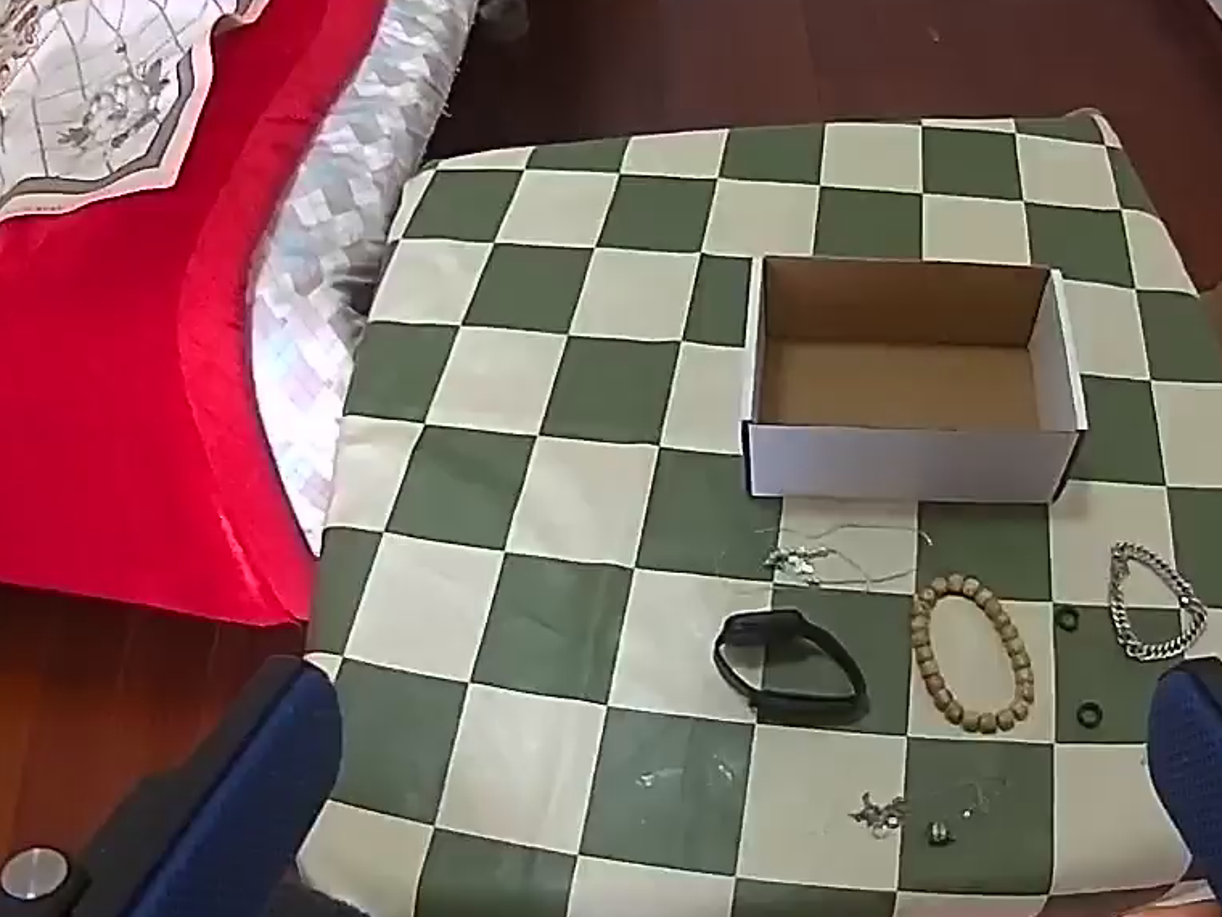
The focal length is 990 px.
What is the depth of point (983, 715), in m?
0.445
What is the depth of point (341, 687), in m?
0.466
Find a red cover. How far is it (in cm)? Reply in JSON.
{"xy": [21, 412], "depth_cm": 59.6}
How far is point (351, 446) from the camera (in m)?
0.562
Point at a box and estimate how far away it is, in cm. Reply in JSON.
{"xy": [888, 377], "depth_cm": 58.1}
